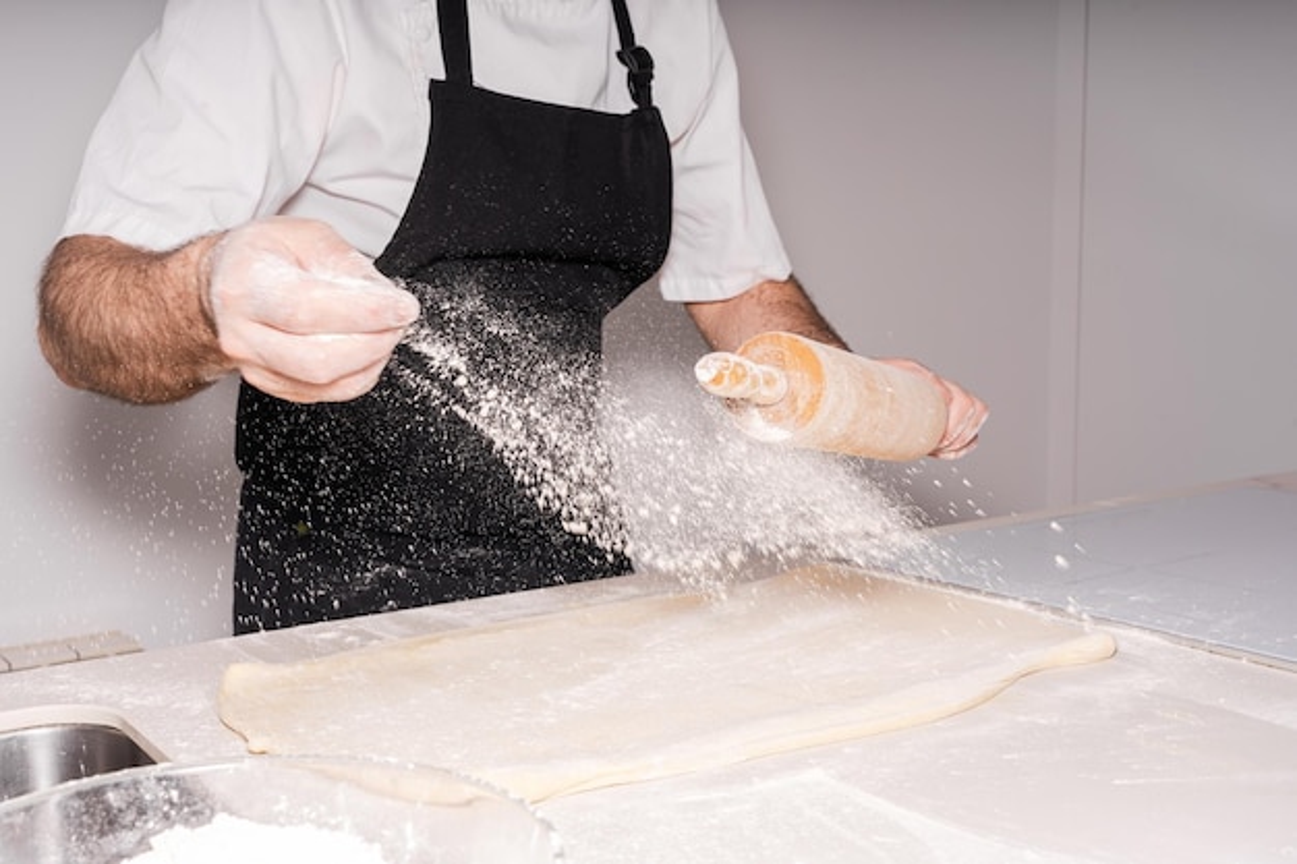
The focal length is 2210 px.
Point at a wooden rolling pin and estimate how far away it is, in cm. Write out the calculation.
Position in the image: (825, 398)
Edge pixels: (695, 367), (943, 427)
Span in pixels = √((943 - 695)² + (427 - 367)²) = 255 px
True span ≈ 17.2 cm
Distance from the camera = focal length × true span / span in pixels = 2210 × 17.2 / 255 = 149.1 cm
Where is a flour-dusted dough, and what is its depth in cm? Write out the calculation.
Position in the image: (655, 678)
Edge pixels: (226, 722), (1109, 641)
Span in pixels = √((1109 - 226)² + (722 - 641)²) = 887 px
True span ≈ 55.7 cm
Distance from the camera = focal length × true span / span in pixels = 2210 × 55.7 / 887 = 138.8 cm
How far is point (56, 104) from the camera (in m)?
2.105
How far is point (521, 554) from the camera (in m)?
1.831
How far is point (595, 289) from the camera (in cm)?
189.2
